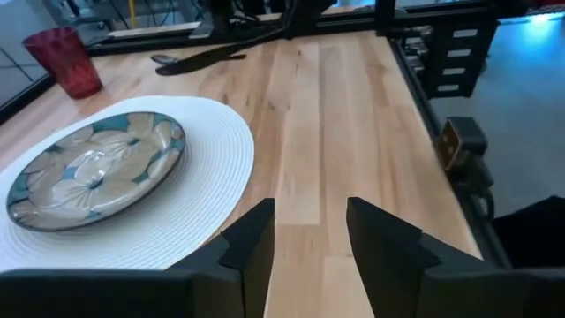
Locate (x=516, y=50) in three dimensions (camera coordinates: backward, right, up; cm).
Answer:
(-202.7, 165.7, 79.7)

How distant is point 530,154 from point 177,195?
1.621m

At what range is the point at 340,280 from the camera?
0.816 feet

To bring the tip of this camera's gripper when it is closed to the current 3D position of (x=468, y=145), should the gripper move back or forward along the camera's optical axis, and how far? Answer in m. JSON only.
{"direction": "forward", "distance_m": 0.164}

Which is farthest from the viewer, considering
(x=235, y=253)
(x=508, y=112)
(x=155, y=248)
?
(x=508, y=112)

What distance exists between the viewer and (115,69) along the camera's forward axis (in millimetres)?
654

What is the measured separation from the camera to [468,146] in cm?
27.4

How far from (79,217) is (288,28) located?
1.792 feet

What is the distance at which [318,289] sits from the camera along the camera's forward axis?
245 millimetres

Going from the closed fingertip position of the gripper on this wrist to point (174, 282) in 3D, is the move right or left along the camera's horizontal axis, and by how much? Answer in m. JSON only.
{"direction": "left", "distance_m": 0.023}

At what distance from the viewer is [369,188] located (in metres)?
0.317

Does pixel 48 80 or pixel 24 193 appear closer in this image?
pixel 24 193

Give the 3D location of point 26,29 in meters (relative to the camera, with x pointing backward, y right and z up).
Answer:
(-3.544, -3.238, 1.655)

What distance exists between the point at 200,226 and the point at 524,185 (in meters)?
1.438

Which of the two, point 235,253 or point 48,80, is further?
point 48,80

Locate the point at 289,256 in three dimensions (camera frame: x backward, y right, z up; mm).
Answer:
(-270, 4, -89)

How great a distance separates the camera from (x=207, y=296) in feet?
0.133

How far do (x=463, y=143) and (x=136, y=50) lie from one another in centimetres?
75.5

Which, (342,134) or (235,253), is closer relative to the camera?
(235,253)

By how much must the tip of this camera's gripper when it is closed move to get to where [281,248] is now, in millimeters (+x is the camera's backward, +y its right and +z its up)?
(-167, -14, -65)

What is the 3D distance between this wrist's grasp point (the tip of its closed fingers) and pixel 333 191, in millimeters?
216

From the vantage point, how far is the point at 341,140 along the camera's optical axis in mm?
381

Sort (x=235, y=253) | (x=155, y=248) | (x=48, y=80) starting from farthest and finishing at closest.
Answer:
(x=48, y=80)
(x=155, y=248)
(x=235, y=253)

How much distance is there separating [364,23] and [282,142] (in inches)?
16.20

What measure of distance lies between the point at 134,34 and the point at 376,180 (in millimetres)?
802

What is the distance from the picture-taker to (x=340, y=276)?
25.1cm

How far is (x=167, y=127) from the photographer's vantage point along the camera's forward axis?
1.357 ft
